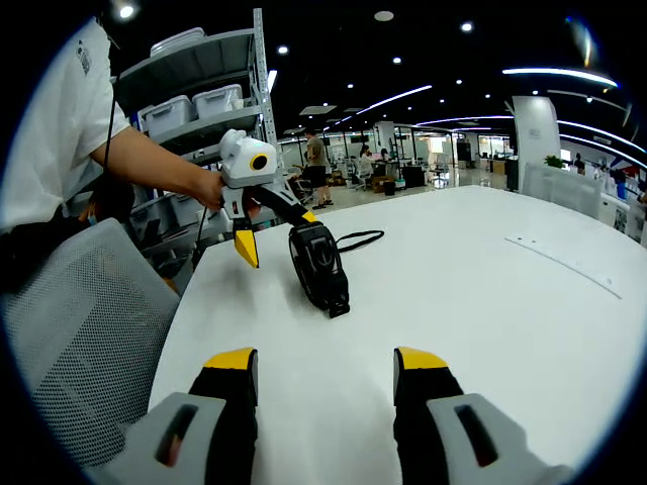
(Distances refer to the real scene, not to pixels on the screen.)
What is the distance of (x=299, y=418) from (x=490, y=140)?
281.52 inches

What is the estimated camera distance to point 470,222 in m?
0.40

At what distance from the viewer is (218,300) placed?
27.7cm

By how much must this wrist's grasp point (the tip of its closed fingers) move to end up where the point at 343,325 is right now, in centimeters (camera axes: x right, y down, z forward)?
(1.2, 1.3, 7.9)

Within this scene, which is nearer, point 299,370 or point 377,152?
point 299,370

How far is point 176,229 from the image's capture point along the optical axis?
1.05 m

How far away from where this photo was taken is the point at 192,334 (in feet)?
0.69

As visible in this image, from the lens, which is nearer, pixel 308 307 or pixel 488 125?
pixel 308 307

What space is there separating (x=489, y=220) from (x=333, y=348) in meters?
0.47

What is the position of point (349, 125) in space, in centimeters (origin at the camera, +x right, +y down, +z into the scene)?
(63.9, -354.5, 531.3)

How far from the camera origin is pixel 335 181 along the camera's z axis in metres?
5.56

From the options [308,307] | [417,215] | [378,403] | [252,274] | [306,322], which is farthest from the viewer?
[417,215]

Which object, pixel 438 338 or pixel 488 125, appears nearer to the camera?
pixel 438 338

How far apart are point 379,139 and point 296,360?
612.4cm

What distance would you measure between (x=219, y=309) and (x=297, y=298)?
0.11 metres

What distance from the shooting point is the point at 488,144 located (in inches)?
170.02

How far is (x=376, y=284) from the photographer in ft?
0.86

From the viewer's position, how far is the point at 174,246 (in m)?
0.89

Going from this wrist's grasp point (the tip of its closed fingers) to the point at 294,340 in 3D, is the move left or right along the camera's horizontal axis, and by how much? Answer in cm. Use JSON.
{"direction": "left", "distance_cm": 3.5}

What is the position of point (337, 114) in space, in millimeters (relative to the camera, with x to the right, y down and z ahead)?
(291, -3801, 5110)

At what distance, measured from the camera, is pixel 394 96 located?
13.119 feet

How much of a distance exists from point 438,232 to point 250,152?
35.6 centimetres

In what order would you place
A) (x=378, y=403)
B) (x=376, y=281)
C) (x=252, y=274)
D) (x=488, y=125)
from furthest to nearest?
(x=488, y=125) > (x=252, y=274) > (x=376, y=281) > (x=378, y=403)

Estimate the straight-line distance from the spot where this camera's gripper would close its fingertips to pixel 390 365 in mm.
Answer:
62

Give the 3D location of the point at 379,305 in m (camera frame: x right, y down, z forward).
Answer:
(0.058, 0.060, 0.224)

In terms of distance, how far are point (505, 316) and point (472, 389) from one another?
0.320ft

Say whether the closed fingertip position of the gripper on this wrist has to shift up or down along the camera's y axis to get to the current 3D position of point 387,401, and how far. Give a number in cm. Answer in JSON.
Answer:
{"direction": "down", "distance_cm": 4.6}
